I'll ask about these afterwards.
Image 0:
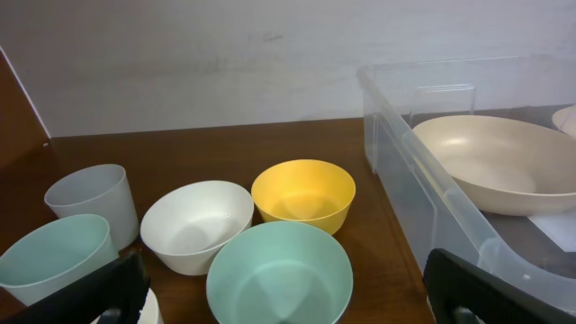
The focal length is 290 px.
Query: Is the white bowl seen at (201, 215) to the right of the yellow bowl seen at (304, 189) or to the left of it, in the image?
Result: Left
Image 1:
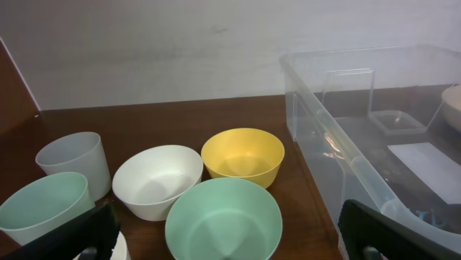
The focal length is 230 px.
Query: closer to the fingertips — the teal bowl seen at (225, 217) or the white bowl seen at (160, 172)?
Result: The teal bowl
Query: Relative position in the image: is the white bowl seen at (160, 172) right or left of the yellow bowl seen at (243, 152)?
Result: Left
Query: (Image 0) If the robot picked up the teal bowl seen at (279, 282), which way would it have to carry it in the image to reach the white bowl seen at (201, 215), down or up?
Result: Up
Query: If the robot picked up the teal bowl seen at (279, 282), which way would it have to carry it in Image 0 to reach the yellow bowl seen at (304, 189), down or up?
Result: Up
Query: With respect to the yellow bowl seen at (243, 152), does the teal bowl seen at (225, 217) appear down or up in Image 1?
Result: Down
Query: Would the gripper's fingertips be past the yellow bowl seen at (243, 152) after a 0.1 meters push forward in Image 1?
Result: No
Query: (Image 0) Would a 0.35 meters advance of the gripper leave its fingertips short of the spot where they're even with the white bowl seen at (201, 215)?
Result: No
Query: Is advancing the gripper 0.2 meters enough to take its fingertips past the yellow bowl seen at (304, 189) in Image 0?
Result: No
